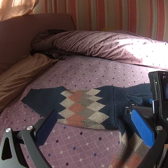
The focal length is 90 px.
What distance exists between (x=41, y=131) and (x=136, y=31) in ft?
5.277

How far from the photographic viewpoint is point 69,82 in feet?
1.395

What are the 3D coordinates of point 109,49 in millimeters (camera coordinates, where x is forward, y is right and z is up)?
(539, 167, 232)

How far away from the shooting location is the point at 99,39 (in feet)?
1.846

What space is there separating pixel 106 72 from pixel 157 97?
1.184 ft

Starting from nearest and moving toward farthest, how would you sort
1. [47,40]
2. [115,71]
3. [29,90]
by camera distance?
[29,90]
[115,71]
[47,40]

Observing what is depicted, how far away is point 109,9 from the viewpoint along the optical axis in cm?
102.7

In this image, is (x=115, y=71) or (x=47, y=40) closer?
(x=115, y=71)

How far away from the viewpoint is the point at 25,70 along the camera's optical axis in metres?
0.479

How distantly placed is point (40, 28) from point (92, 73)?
0.868 m

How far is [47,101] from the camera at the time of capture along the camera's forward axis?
32.2cm

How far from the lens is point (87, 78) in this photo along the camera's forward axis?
43.7 centimetres

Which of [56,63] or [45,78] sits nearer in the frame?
[45,78]

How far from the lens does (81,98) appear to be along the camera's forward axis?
12.22 inches

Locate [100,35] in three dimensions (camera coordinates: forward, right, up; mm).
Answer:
(582, 114, 355)

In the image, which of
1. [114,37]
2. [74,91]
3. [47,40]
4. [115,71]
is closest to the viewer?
[74,91]

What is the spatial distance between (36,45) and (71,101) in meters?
0.758

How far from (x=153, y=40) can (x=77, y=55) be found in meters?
0.712

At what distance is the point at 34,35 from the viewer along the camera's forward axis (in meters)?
0.748

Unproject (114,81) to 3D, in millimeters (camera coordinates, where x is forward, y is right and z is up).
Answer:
(397, 140, 10)

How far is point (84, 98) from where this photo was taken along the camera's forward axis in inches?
12.14

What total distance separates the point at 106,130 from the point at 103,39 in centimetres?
56.2

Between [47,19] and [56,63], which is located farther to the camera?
[47,19]
